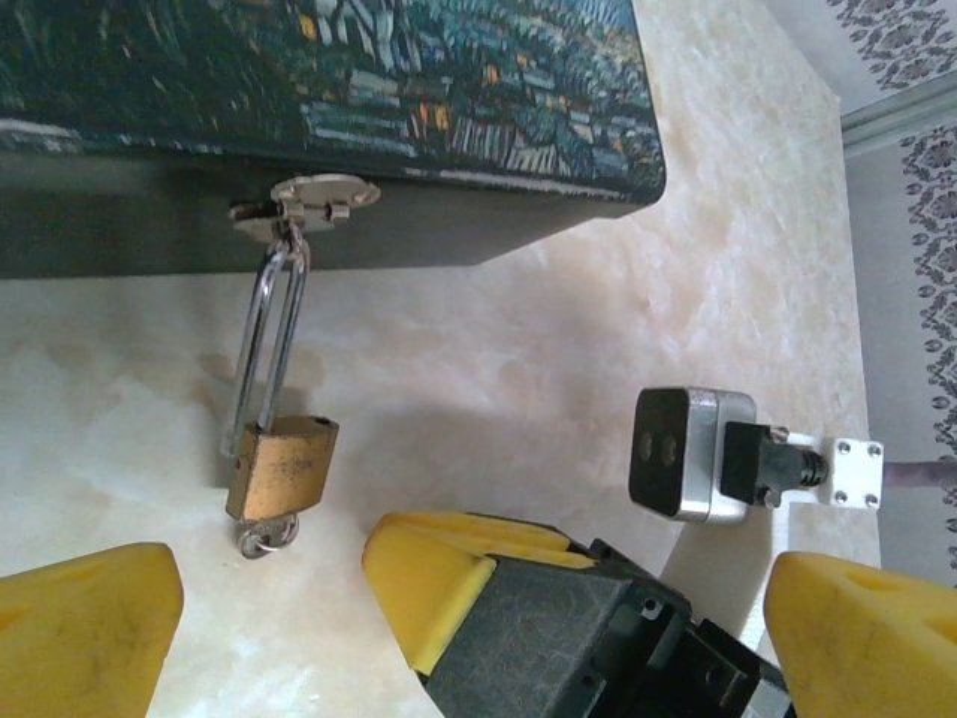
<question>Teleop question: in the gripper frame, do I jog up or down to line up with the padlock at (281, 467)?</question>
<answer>down</answer>
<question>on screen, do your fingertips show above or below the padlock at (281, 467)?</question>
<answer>below</answer>
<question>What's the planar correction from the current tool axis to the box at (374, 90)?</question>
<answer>0.8 inches left / 2.7 inches up</answer>
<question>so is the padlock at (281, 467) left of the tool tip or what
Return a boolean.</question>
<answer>true</answer>
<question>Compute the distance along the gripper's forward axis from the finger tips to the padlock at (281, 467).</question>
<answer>2.4 inches</answer>
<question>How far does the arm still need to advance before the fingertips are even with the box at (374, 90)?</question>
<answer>2.3 inches</answer>
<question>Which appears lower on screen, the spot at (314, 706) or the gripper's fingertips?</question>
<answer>the spot at (314, 706)</answer>
